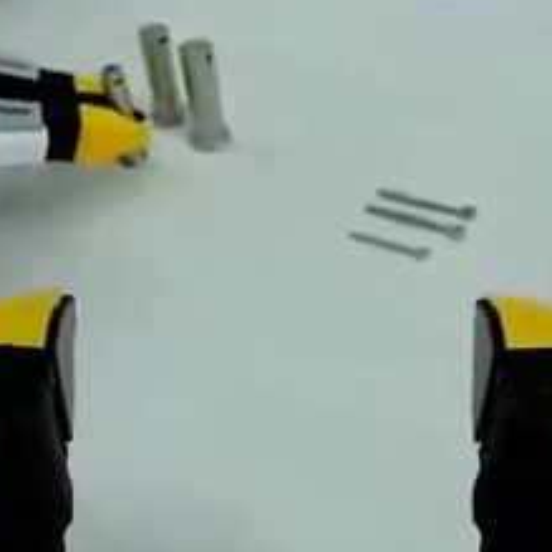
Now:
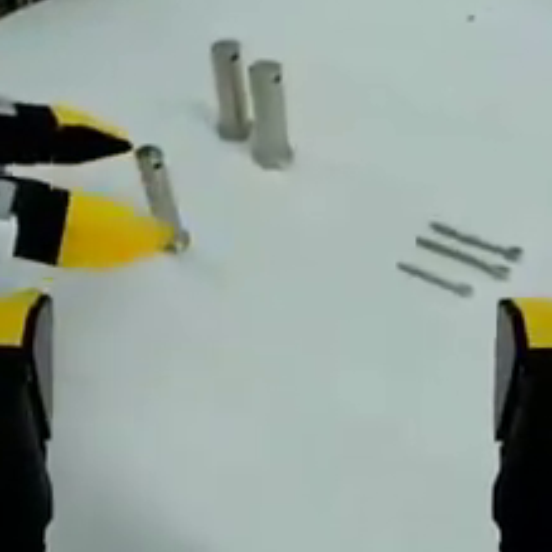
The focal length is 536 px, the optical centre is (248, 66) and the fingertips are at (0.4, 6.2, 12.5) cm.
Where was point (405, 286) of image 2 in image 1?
[359, 255]
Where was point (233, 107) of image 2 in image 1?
[165, 92]
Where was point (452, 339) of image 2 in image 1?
[411, 303]
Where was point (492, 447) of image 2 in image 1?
[471, 447]
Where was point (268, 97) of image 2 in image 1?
[201, 77]
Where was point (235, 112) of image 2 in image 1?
[168, 97]
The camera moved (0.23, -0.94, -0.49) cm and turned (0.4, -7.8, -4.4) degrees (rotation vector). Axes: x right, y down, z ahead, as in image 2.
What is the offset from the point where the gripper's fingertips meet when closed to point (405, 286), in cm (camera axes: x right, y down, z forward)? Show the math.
Same point in image 1: (359, 255)
Lens distortion: too large to triangulate
Depth by eye: about 23.2 cm
Right of the camera: about 7.5 cm
Down from the camera: about 10.5 cm
From the fingertips = (right, down, depth) - fingertips = (7.5, 10.5, 23.2) - (0.4, 6.2, 12.5) = (7.1, 4.3, 10.7) cm
Is that point where the fingertips would close? no
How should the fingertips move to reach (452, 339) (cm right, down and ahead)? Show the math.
Same point in image 1: (411, 303)
Lens distortion: too large to triangulate
Depth by eye: about 20.1 cm
Right of the camera: about 9.0 cm
Down from the camera: about 12.0 cm
From the fingertips = (right, down, depth) - fingertips = (9.0, 12.0, 20.1) - (0.4, 6.2, 12.5) = (8.6, 5.8, 7.6) cm
Is that point where the fingertips would close? no
